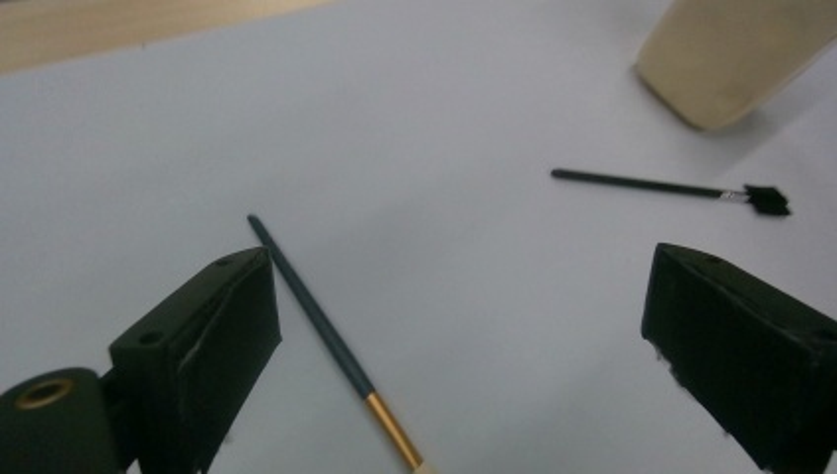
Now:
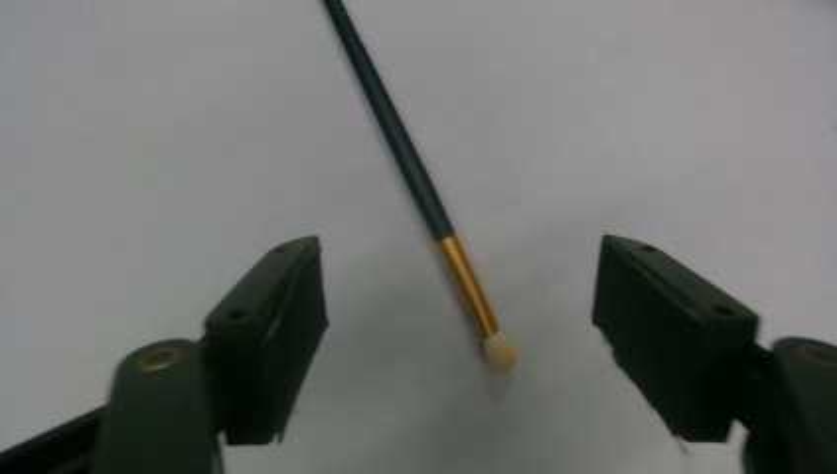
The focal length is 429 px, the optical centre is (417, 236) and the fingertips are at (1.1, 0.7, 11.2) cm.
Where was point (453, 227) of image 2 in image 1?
[375, 388]
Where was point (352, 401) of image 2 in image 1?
out of view
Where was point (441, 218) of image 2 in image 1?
[364, 381]
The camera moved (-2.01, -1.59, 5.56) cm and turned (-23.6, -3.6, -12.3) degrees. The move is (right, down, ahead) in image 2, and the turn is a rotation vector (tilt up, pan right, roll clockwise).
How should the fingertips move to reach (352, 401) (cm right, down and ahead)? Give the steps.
Same point in image 1: out of view, so can't triangulate
Estimated depth ≈ 14.4 cm
Right of the camera = (x − centre x) × depth / focal length = (352 − 417) × 14.4 / 429 = -2.2 cm
Down from the camera = (y − centre y) × depth / focal length = (401 − 236) × 14.4 / 429 = 5.5 cm
Offset = (right, down, depth) − fingertips = (-2.2, 5.5, 14.4) − (1.1, 0.7, 11.2) = (-3.3, 4.8, 3.2) cm
Between the fingers? no
